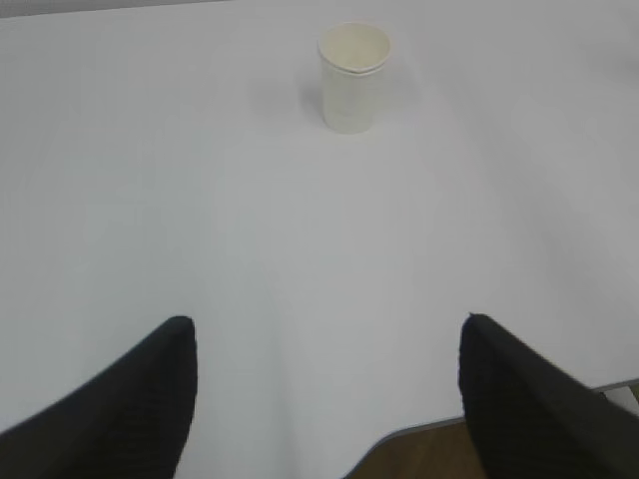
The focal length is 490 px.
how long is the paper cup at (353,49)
Around 104 millimetres long.
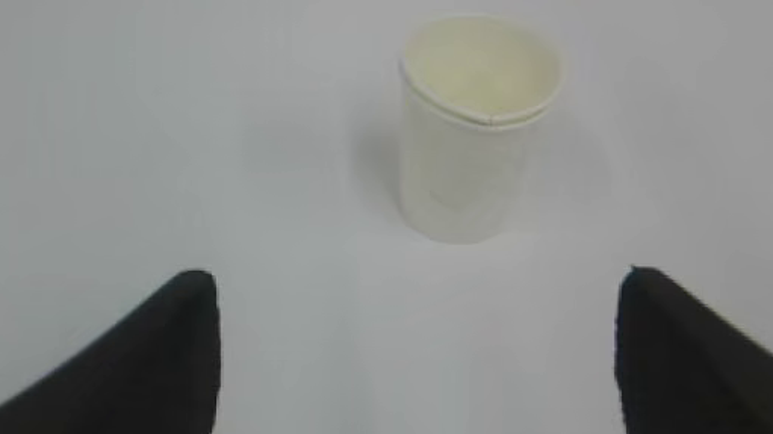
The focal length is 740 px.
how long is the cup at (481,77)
Around 101 millimetres long.
